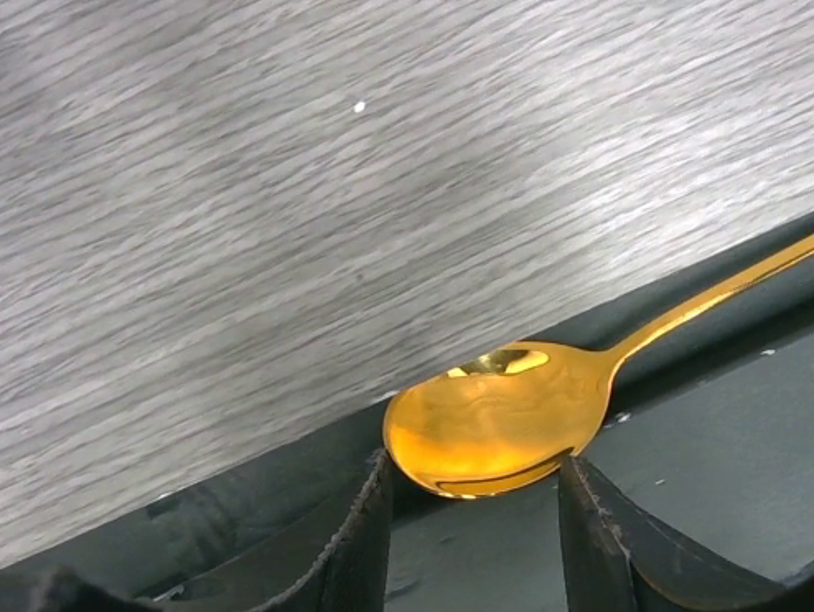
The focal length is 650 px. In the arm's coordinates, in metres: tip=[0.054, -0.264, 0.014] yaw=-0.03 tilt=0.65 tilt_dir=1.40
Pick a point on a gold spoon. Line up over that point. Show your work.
Gold spoon: at (490, 426)
Where the gripper would land: (482, 472)
Error right in the picture: about 0.002 m
Error up in the picture: about 0.010 m
Picture right, in the arm's axes = (cos(yaw), sin(yaw)) = (cos(-0.03), sin(-0.03)) = (1.000, -0.030)
Picture up, in the arm's axes = (-sin(yaw), cos(yaw)) = (0.030, 1.000)
Move = error right * picture right + error up * picture up = 0.002 * (1.000, -0.030) + 0.010 * (0.030, 1.000) = (0.002, 0.010) m
Target = tip + move = (0.054, -0.264) + (0.002, 0.010) = (0.056, -0.254) m
Length of the move = sqrt(0.002^2 + 0.010^2) = 0.010 m
Lined up before the move (within 0.02 m)? 0.010 < 0.02, so yes
